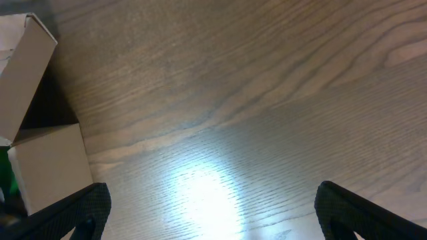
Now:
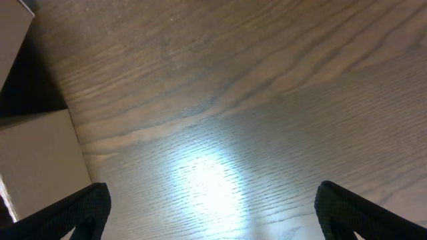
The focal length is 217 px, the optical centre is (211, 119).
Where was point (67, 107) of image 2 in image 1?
[78, 121]
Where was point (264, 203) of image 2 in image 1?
[257, 207]
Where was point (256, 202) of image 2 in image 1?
[250, 206]
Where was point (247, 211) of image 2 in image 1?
[242, 215]
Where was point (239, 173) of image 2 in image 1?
[234, 179]
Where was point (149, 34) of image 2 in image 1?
[154, 57]
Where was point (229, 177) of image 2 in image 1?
[224, 183]
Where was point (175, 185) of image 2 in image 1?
[176, 191]
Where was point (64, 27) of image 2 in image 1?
[80, 50]
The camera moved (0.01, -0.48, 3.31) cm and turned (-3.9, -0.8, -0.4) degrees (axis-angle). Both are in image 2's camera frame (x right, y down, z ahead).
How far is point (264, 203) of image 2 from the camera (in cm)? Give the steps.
Match in image 1: (257, 207)
Lens distortion: small
Corrected for the turn = (257, 207) rotated by (3.9, 0.8, 0.4) degrees = (258, 191)
Parallax in y = 191 - 203 = -12 px
Pixels from centre = 191 - 119 = 72 px
Depth = (focal length · move down - pixels from centre · move ahead) / parallax = (217 · (-0.48) - 72 · 3.31) / (-12) = (-104.16 - 238.32) / (-12) = -342.48 / (-12) = 28.5 cm
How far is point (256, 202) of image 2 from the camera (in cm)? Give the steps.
Match in image 1: (250, 206)
Lens distortion: small
Corrected for the turn = (250, 206) rotated by (3.9, 0.8, 0.4) degrees = (252, 190)
Parallax in y = 190 - 202 = -12 px
Pixels from centre = 190 - 119 = 71 px
Depth = (focal length · move down - pixels from centre · move ahead) / parallax = (217 · (-0.48) - 71 · 3.31) / (-12) = (-104.16 - 235.01) / (-12) = -339.17 / (-12) = 28.3 cm
